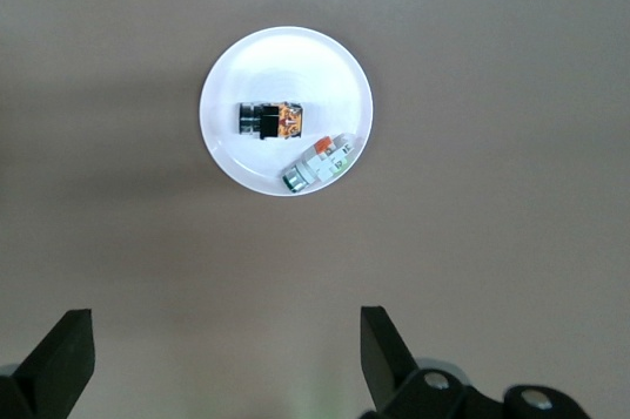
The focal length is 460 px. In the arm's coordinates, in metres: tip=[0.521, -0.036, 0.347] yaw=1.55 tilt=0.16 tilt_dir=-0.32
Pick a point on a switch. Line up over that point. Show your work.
Switch: at (269, 120)
Where the gripper would land: (258, 124)
Offset right in the picture ≈ 0.013 m
Offset up in the picture ≈ 0.004 m
Picture right, in the arm's axes = (cos(yaw), sin(yaw)) = (cos(1.55), sin(1.55)) = (0.021, 1.000)
Picture up, in the arm's axes = (-sin(yaw), cos(yaw)) = (-1.000, 0.021)
Move = offset right × picture right + offset up × picture up = 0.013 × (0.021, 1.000) + 0.004 × (-1.000, 0.021) = (-0.004, 0.013) m
Goal = tip + move = (0.521, -0.036) + (-0.004, 0.013) = (0.517, -0.023) m
Length of the move = √((-0.004)² + 0.013²) = 0.014 m
Lined up before the move (within 0.02 m)? 0.014 < 0.02, so yes
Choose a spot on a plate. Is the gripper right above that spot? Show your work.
Plate: at (290, 62)
Where the gripper would land: (258, 124)
Offset right in the picture ≈ 0.035 m
Offset up in the picture ≈ 0.062 m
Picture right, in the arm's axes = (cos(yaw), sin(yaw)) = (cos(1.55), sin(1.55)) = (0.021, 1.000)
Picture up, in the arm's axes = (-sin(yaw), cos(yaw)) = (-1.000, 0.021)
Move = offset right × picture right + offset up × picture up = 0.035 × (0.021, 1.000) + 0.062 × (-1.000, 0.021) = (-0.061, 0.036) m
Goal = tip + move = (0.521, -0.036) + (-0.061, 0.036) = (0.460, 0.000) m
Length of the move = √((-0.061)² + 0.036²) = 0.071 m
Lined up (within 0.02 m)? 0.071 ≥ 0.02, so no
